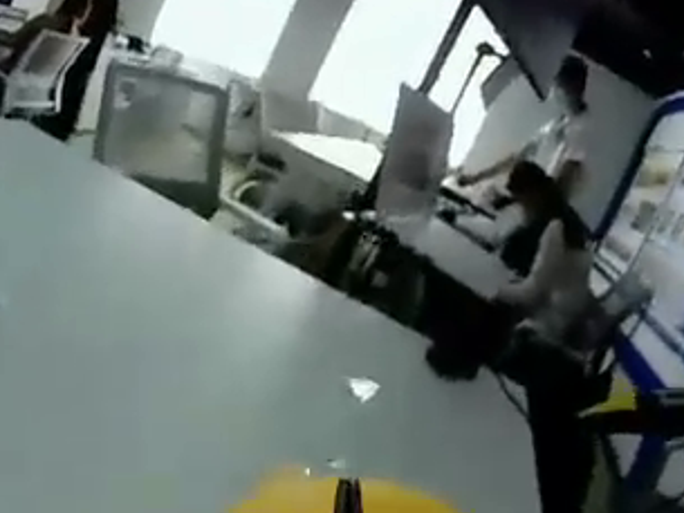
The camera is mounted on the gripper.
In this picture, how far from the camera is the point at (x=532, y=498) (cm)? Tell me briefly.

Looking through the camera, the point at (x=532, y=498) is about 44.0 cm away.

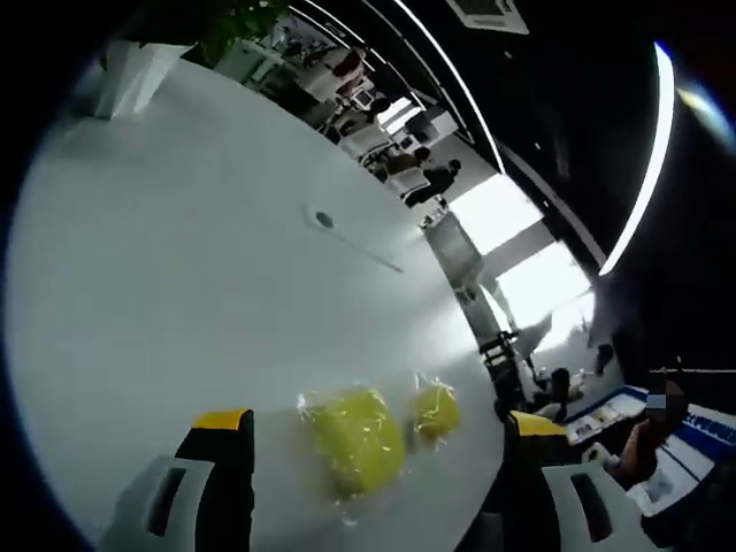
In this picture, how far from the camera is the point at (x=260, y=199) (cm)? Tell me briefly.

Looking through the camera, the point at (x=260, y=199) is about 29.5 cm away.

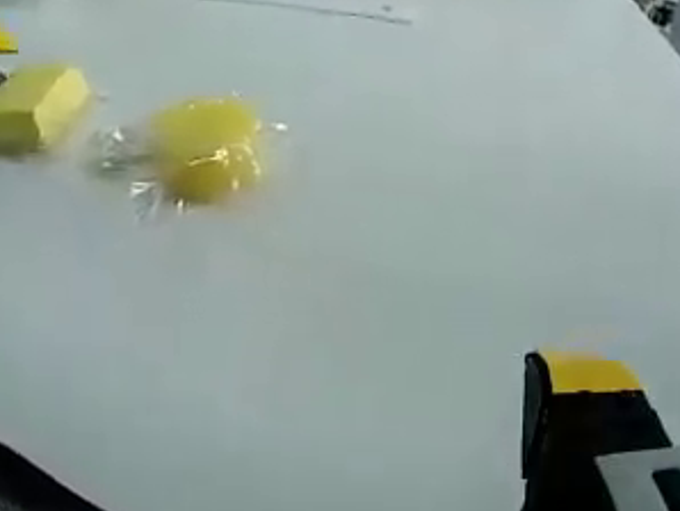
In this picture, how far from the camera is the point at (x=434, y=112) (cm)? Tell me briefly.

Looking through the camera, the point at (x=434, y=112) is about 40.5 cm away.

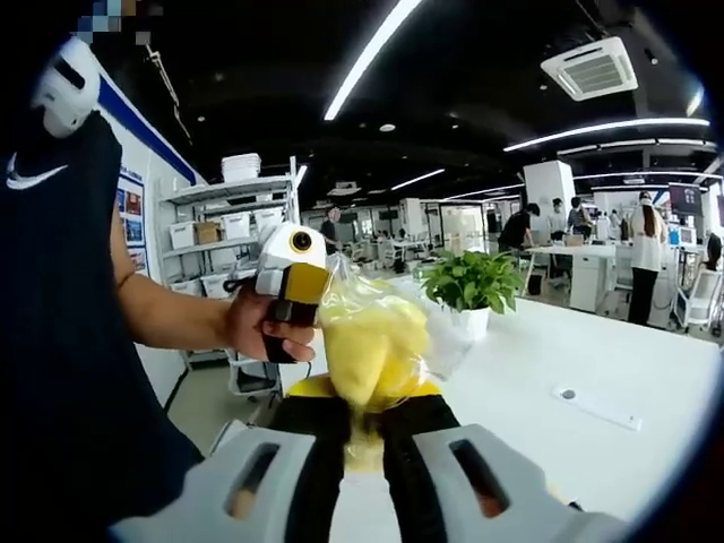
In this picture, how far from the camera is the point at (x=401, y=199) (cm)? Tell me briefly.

Looking through the camera, the point at (x=401, y=199) is about 632.6 cm away.

